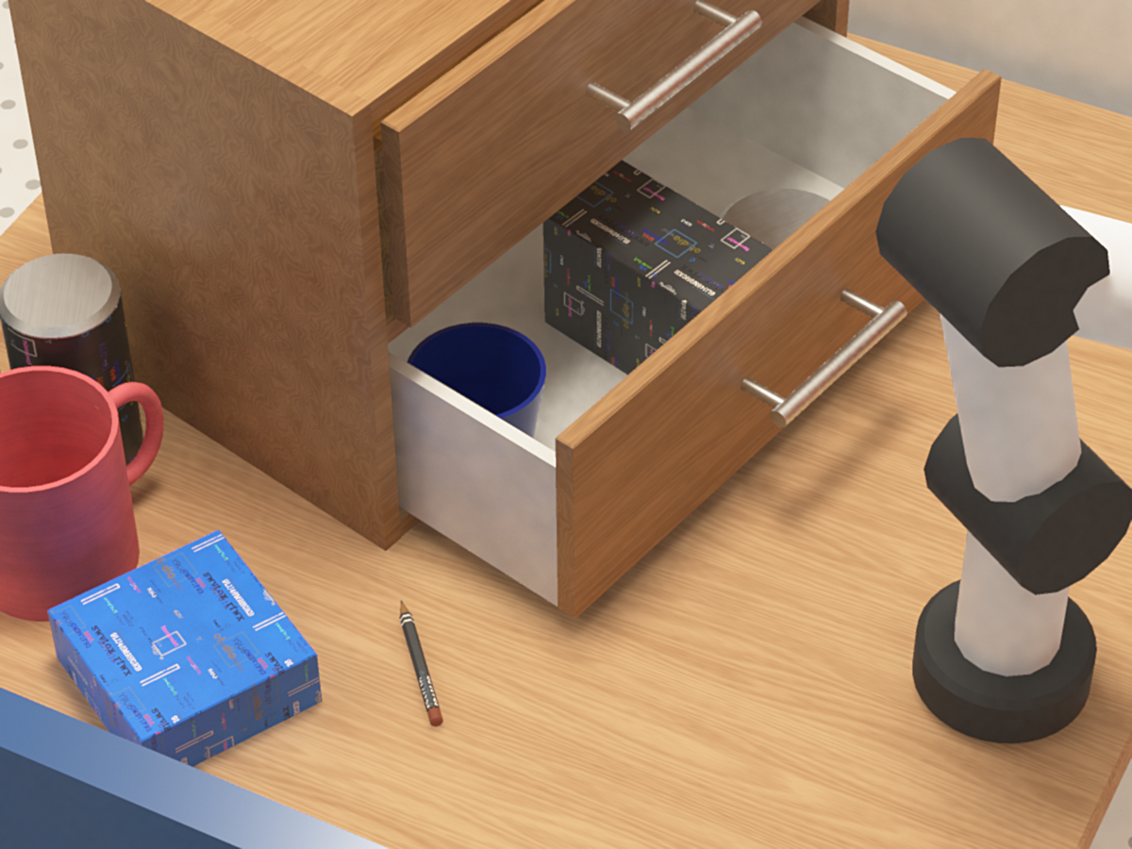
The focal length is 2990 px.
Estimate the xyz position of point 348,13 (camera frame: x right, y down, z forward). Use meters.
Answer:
(-0.107, -0.203, 1.477)

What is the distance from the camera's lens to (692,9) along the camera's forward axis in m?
1.606

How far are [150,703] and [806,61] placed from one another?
22.36 inches

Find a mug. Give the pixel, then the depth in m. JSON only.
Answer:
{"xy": [77, 510], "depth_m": 1.559}

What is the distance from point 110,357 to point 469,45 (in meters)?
0.291

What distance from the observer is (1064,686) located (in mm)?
1529

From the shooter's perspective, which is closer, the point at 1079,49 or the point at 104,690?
the point at 104,690

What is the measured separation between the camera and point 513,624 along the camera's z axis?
1606 mm

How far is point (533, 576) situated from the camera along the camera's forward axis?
1.597 metres

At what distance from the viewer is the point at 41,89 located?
5.262 ft

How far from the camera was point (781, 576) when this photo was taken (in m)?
1.628

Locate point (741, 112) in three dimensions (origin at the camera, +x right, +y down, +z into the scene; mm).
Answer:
(109, -193, 1849)

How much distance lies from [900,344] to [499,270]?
241 mm

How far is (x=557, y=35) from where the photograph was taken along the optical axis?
151.0cm

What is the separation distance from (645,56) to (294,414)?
0.271 metres

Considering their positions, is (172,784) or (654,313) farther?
(654,313)

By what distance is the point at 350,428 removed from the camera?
5.224ft

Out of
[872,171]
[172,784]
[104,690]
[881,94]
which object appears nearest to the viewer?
[172,784]
